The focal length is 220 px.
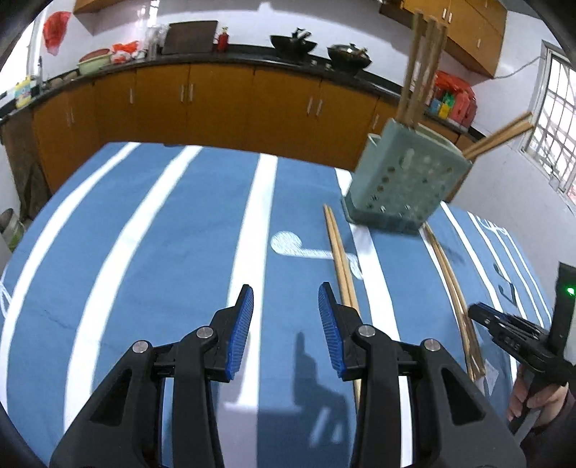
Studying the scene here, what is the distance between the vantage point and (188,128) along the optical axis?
1189 millimetres

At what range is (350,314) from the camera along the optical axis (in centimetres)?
9.0

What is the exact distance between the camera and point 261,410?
0.391 ft

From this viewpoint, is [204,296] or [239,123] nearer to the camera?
[204,296]

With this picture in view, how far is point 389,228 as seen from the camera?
0.293 m

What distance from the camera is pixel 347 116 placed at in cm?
121.2

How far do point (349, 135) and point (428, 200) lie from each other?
1228mm

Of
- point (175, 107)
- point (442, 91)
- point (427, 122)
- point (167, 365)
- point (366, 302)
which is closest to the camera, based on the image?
point (167, 365)

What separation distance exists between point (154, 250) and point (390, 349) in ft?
0.690

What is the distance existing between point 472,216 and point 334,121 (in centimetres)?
105.3

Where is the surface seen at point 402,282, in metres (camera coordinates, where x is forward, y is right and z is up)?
(0.231, 0.135, -0.057)

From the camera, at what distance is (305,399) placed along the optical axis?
13.0cm

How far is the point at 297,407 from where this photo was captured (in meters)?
0.125

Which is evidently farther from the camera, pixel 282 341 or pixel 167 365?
pixel 282 341

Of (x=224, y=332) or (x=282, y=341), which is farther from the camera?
(x=282, y=341)

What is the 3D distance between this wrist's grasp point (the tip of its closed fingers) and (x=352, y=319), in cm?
5.2

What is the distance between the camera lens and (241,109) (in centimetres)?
115.1

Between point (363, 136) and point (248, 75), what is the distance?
0.818m

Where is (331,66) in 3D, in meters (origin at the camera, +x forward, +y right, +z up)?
(1.135, 0.287, 1.097)

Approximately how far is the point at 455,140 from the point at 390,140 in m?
1.760

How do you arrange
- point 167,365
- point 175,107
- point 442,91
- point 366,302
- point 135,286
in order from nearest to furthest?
point 167,365, point 135,286, point 366,302, point 175,107, point 442,91

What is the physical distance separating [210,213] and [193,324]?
13.0cm

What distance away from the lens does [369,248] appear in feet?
0.850

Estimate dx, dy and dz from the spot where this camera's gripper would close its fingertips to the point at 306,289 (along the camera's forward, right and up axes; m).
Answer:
(0.071, 0.018, -0.017)

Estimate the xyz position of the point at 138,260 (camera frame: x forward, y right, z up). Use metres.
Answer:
(0.178, -0.143, -0.026)

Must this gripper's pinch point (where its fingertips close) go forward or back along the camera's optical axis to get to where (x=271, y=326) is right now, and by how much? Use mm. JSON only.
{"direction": "forward", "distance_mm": 38}

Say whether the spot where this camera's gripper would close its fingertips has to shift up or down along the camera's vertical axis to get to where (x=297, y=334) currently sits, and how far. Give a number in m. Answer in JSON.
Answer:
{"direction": "down", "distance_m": 0.048}
